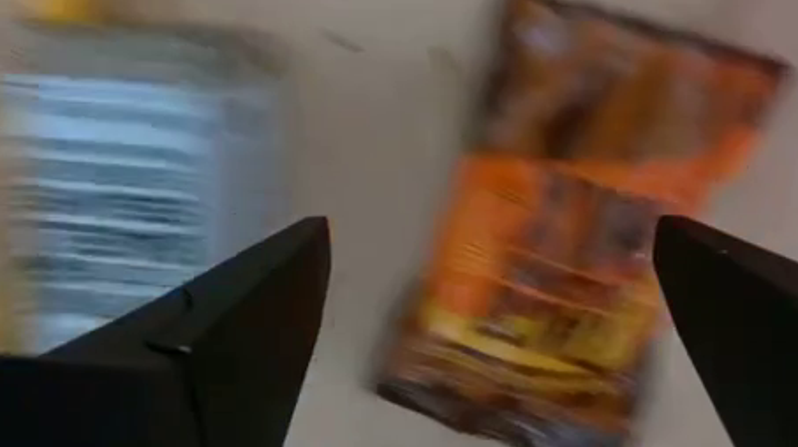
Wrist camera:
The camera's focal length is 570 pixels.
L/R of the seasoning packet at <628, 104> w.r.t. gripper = right
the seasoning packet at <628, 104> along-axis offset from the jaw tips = 0.04 m
